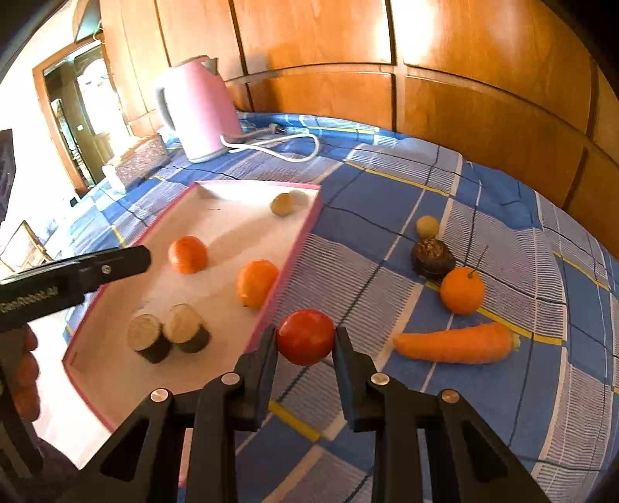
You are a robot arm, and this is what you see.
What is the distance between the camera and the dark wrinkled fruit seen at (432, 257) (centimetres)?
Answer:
18.7cm
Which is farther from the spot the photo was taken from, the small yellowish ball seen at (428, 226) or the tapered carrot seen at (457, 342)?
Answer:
the small yellowish ball
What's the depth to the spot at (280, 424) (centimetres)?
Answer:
13.1cm
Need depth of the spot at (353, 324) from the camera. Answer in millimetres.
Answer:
176mm
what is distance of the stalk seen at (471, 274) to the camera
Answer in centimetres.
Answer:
15.4cm
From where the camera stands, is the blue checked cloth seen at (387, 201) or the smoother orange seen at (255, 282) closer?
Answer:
the smoother orange
